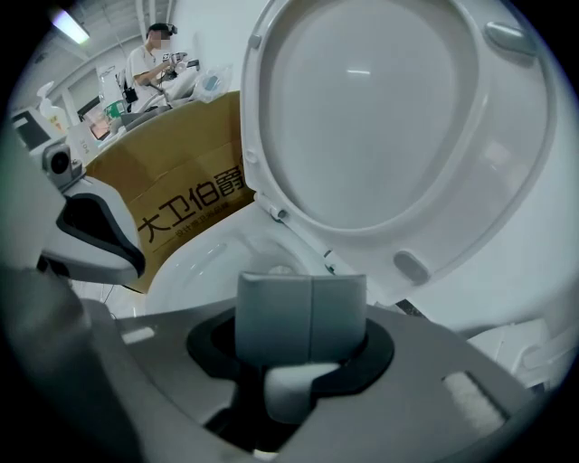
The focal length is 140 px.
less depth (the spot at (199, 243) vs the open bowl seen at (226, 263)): the spot at (199, 243)
